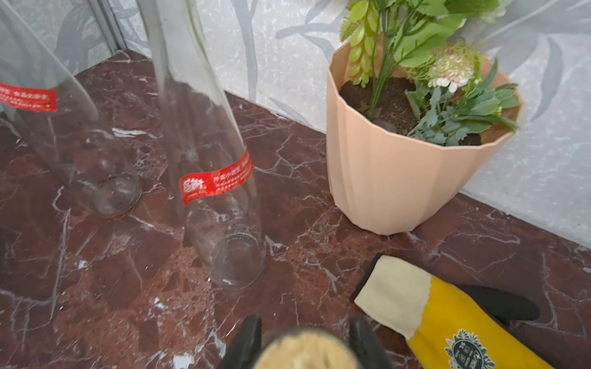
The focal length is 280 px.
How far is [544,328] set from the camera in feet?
1.058

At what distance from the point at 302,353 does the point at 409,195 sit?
0.254 meters

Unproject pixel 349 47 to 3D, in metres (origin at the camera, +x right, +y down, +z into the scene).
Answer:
(0.066, -0.155, 0.328)

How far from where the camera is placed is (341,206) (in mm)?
393

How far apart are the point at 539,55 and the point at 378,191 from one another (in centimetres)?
23.8

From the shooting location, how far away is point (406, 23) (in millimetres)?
256

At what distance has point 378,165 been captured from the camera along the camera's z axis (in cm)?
26.9

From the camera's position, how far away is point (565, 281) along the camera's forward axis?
0.354m

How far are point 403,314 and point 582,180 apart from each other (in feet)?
0.993

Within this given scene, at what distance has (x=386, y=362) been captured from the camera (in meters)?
0.075

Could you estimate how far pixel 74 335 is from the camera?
0.312m

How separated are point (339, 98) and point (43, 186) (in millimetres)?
448

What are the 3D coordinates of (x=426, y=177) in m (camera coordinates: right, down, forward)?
(0.124, -0.007, 0.260)

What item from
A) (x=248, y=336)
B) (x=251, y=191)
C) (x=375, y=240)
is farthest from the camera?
(x=375, y=240)

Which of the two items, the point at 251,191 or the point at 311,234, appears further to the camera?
the point at 311,234

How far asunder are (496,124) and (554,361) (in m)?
0.252

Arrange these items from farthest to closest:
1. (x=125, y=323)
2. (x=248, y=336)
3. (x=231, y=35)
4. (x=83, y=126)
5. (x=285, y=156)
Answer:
(x=231, y=35), (x=285, y=156), (x=125, y=323), (x=83, y=126), (x=248, y=336)

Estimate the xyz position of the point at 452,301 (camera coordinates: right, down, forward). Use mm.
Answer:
(174, 120, 311)

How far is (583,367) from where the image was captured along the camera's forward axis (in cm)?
30.0

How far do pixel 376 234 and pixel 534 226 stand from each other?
0.237m

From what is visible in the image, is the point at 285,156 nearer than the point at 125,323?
No

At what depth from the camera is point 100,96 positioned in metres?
0.550
